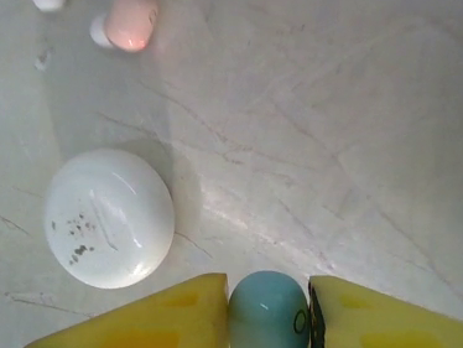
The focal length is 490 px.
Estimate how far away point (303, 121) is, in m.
0.158
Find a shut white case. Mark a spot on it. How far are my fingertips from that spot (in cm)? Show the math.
Where the fingertips would meet: at (269, 300), depth ≈ 9.3 cm
Shut white case: at (107, 217), depth ≈ 16.1 cm
Forward = object depth − fingertip depth = 16.1 − 9.3 = 6.8 cm
Right of the fingertips ≈ -5.3 cm
Down from the fingertips ≈ -0.2 cm
Straight-line distance = √(forward² + right² + down²) = √(6.8² + (-5.3)² + (-0.2)²) = 8.6 cm
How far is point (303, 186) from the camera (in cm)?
16.0
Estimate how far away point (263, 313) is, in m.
0.085
